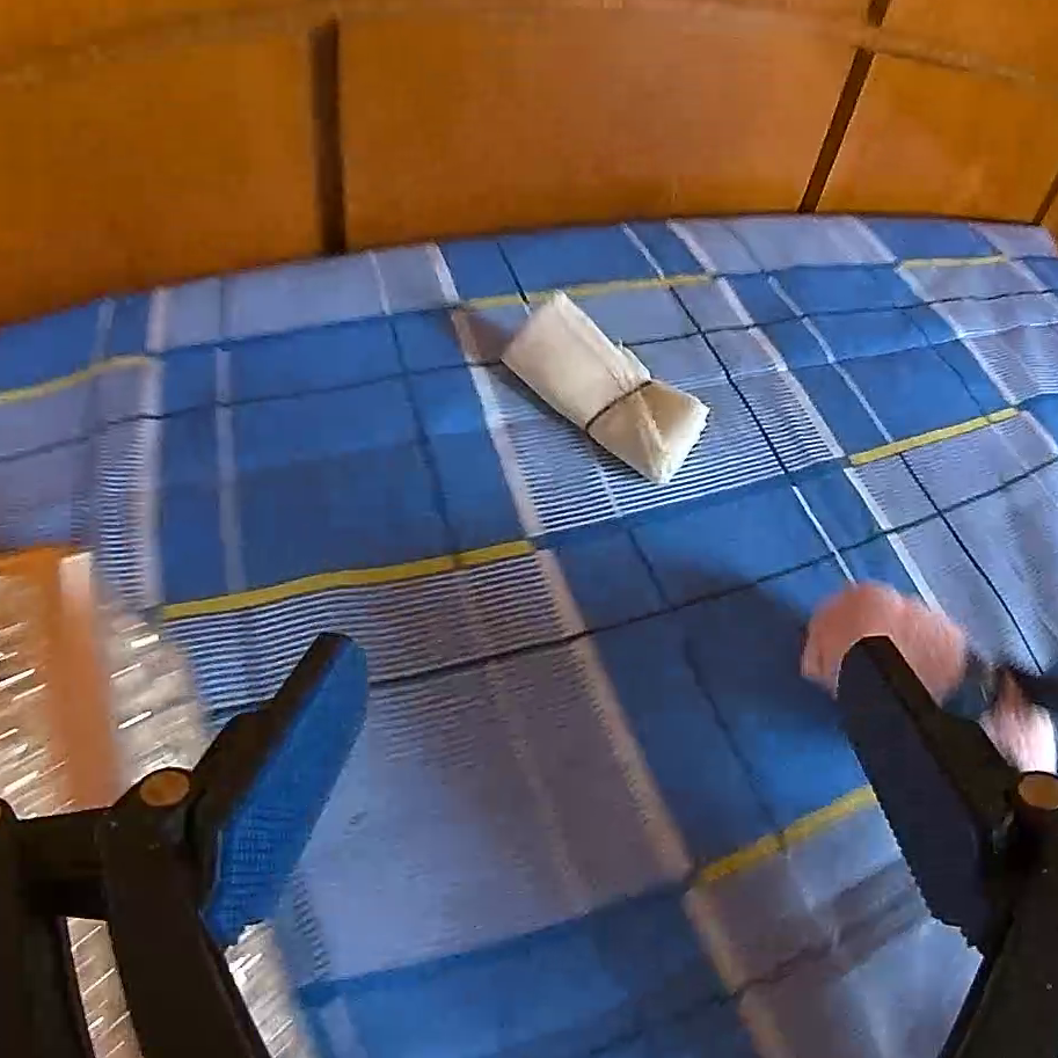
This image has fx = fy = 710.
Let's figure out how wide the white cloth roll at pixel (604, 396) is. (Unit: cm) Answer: Around 4.8 cm, I'd say.
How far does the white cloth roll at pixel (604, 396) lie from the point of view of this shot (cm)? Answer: About 35.1 cm.
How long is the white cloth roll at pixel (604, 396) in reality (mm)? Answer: I'd guess 106 mm.
